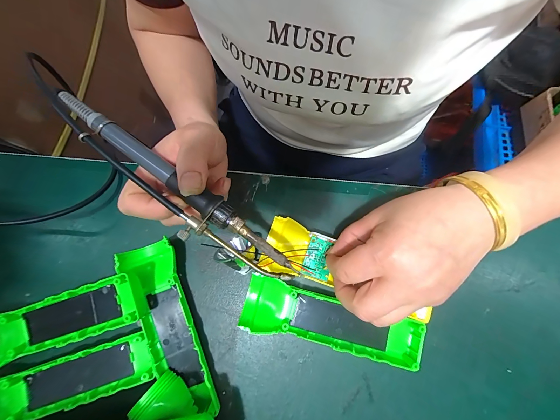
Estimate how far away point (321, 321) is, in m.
0.218
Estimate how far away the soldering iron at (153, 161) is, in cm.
18.0
